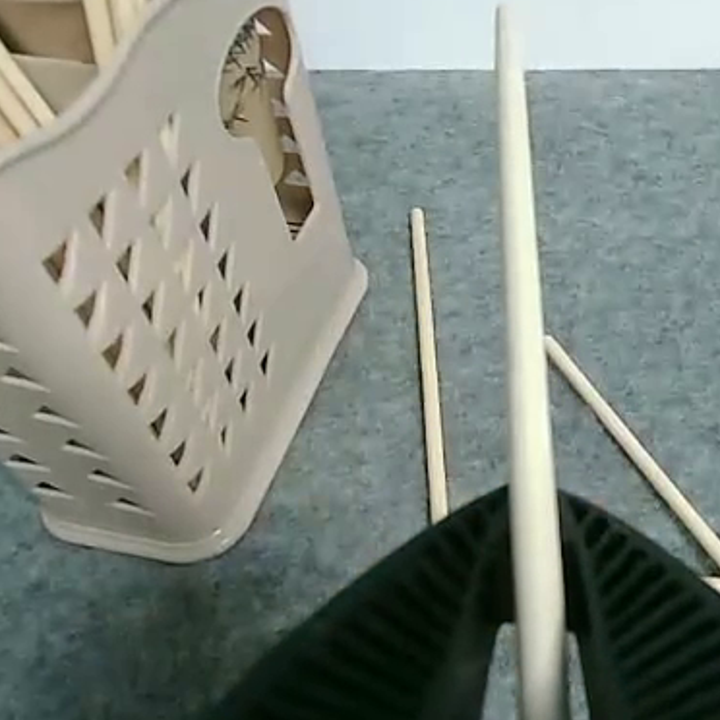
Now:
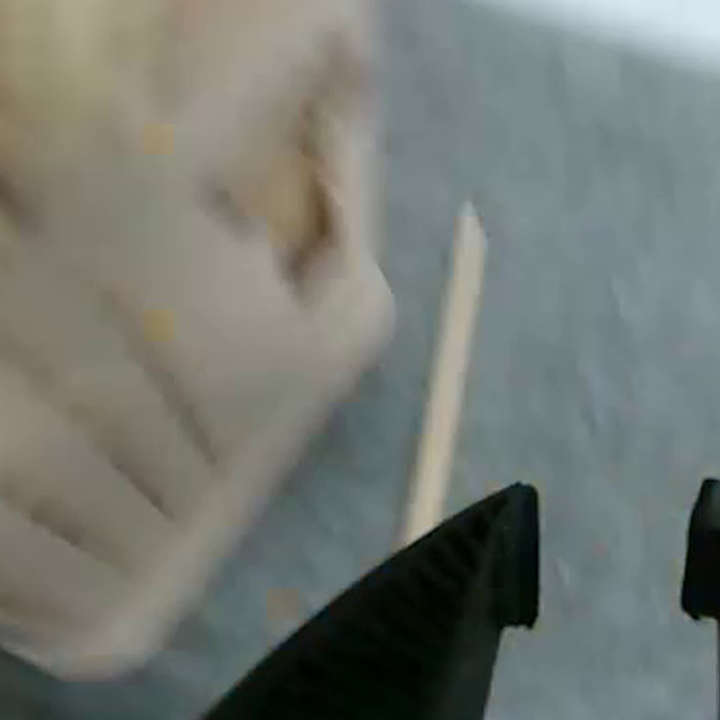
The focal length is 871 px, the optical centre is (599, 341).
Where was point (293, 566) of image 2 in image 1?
[338, 450]
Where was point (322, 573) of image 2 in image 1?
[362, 449]
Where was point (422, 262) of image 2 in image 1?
[387, 242]
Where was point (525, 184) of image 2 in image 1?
[453, 178]
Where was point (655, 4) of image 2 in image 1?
[518, 36]
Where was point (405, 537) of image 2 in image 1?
[421, 412]
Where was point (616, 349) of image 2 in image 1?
[554, 260]
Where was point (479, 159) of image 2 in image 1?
[413, 171]
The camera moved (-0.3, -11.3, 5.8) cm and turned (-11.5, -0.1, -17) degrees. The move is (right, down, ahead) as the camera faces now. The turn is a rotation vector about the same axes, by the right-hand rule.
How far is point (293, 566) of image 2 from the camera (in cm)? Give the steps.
In image 1: (338, 450)
Lens distortion: small
With the camera's turn undone = (338, 450) rotated by (11.5, 0.1, 17) degrees = (344, 196)
Shift in y = 196 - 566 = -370 px
Pixels from centre = 196 - 341 = -145 px
Depth = (focal length * move down - pixels from centre * move ahead) / shift = (871 * (-11.3) - (-145) * 5.8) / (-370) = (-9842.3 - (-841)) / (-370) = -9001.3 / (-370) = 24.3 cm
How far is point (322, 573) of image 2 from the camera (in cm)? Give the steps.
In image 1: (362, 449)
Lens distortion: small
With the camera's turn undone = (362, 449) rotated by (11.5, 0.1, 17) degrees = (367, 202)
Shift in y = 202 - 573 = -371 px
Pixels from centre = 202 - 341 = -139 px
Depth = (focal length * move down - pixels from centre * move ahead) / shift = (871 * (-11.3) - (-139) * 5.8) / (-371) = (-9842.3 - (-806.2)) / (-371) = -9036.1 / (-371) = 24.4 cm
